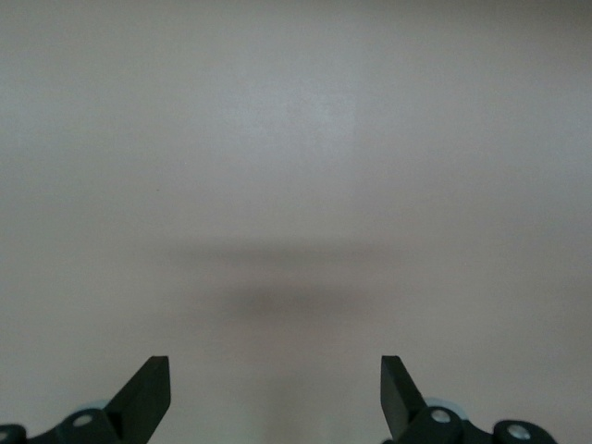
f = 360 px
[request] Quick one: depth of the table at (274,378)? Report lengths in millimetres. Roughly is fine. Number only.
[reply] 645
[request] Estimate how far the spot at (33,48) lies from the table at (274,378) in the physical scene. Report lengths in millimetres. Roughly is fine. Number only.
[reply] 664
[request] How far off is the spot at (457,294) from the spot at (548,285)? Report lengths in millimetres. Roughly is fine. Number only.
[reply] 161
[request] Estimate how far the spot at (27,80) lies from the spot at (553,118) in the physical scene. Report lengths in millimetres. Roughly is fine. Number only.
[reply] 836
